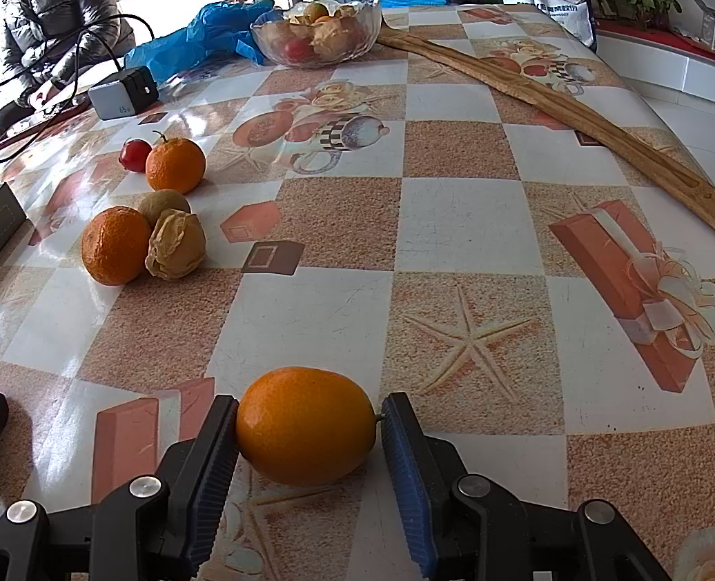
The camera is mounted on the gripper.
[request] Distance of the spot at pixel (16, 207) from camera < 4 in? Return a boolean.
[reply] false
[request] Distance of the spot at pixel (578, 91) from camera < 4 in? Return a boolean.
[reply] false
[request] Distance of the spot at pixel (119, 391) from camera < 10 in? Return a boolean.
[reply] true
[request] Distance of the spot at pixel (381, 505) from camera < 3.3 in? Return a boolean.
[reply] false
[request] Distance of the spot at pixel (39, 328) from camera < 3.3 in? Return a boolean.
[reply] false
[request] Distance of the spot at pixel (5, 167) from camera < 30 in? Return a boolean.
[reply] true
